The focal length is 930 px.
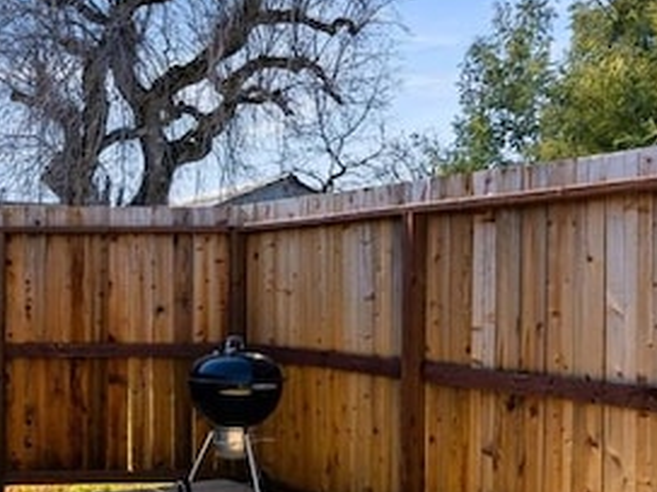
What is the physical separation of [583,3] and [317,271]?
8.29m

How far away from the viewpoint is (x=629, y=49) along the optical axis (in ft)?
38.2

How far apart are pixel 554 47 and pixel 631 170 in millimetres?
9755

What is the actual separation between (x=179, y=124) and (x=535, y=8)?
5186mm

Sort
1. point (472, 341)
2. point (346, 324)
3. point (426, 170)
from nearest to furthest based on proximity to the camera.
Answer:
point (472, 341), point (346, 324), point (426, 170)

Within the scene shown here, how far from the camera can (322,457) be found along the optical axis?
5.72 m

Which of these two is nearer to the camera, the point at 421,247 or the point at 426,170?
the point at 421,247

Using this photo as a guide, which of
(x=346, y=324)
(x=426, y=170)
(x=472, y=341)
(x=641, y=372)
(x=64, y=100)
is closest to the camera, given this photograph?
(x=641, y=372)

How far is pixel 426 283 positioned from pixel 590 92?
6939mm

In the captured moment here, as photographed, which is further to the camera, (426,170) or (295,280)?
(426,170)

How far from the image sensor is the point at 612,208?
3895 millimetres

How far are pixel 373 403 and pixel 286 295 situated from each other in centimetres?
111

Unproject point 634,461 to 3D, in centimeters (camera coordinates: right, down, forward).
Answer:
(117, 85, 375)

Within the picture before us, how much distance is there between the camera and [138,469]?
624 centimetres

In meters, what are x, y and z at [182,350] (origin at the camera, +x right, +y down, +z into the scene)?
(-1.00, 0.72, 6.28)

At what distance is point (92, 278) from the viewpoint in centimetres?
617

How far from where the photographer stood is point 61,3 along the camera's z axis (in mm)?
11246

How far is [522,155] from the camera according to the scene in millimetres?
12796

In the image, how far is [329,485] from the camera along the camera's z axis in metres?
5.62

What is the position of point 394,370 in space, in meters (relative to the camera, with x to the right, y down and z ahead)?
(0.35, 0.67, 5.06)

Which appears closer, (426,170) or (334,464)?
(334,464)

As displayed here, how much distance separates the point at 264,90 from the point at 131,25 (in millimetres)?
1802

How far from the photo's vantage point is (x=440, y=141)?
13407mm
